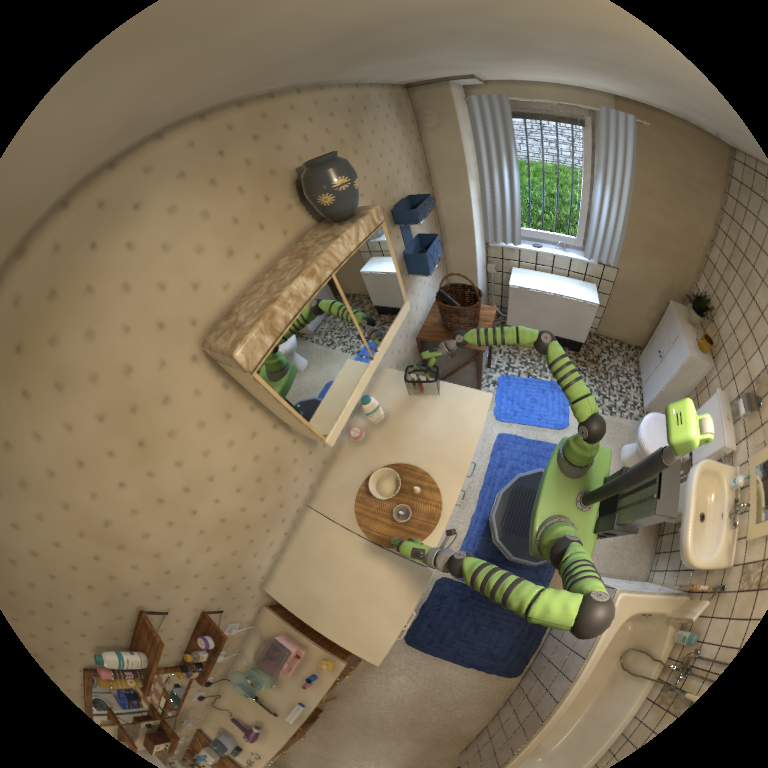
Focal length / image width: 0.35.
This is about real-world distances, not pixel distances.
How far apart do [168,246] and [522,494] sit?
1972 mm

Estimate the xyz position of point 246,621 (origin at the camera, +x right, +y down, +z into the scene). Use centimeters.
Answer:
(-69.3, 119.8, 84.5)

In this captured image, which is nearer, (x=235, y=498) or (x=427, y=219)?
(x=235, y=498)

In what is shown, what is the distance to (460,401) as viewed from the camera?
1.240 meters

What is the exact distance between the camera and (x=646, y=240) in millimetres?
1144

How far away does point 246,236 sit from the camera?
605 mm

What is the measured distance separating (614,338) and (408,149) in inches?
101.94

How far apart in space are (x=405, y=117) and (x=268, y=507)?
6.982ft

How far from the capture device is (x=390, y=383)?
1407 millimetres

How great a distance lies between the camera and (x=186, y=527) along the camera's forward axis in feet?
1.959

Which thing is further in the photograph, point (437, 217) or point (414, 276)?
point (437, 217)

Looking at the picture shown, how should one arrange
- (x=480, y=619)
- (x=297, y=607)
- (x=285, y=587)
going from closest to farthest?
(x=297, y=607), (x=285, y=587), (x=480, y=619)

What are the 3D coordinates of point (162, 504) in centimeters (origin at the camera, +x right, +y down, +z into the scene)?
(-62.9, 34.2, 52.4)

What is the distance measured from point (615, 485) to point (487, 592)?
0.518 m

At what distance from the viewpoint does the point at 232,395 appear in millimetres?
711

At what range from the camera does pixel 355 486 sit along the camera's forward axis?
3.750ft

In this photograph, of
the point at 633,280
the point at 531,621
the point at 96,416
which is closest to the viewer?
the point at 531,621

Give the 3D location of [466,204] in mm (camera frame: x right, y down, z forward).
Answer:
(571, -1242, 1509)

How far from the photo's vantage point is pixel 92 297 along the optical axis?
0.971ft

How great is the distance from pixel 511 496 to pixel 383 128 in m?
2.191

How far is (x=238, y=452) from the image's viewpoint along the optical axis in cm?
76.6

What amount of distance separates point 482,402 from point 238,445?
1.038 m

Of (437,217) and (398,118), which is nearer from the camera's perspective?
(398,118)
